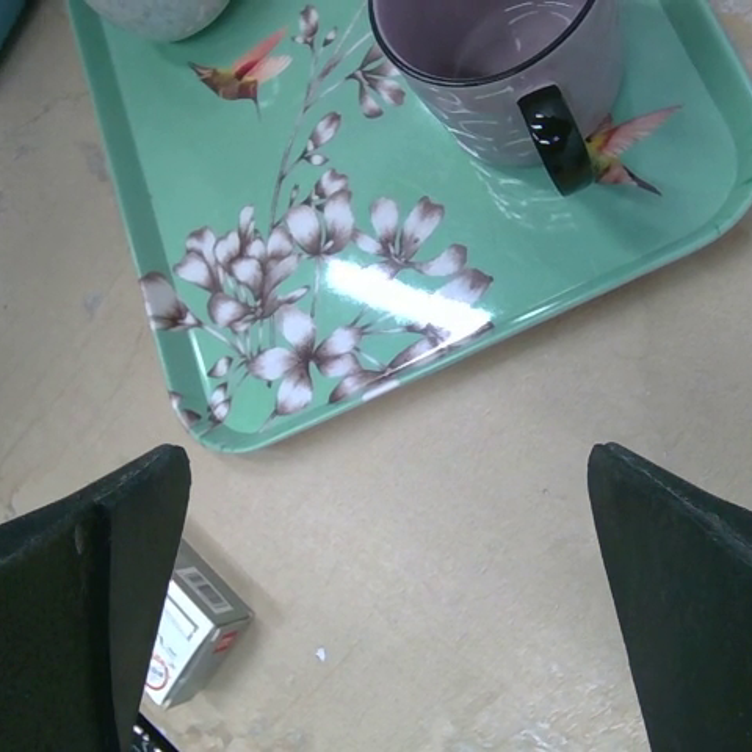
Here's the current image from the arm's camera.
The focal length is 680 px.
distance camera the mug at (448, 39)
Measure in centimeters.
30.4
Figure out whether the small box at (204, 618) lies left or right of the hand.
left
Does the tray at (425, 249) lie on the left-hand or right-hand side of the gripper?
right
How far in front of the tool tip does the small box at (204, 618) sit along the approach axis, ignoring sideways offset? Measure in centimeters.
3.6
need to line the fingers up with the mug at (448, 39), which way, left or right?
right
Forward distance along the tool axis, fingertips to the tray at (425, 249)? Measure in centimeters.
17.7
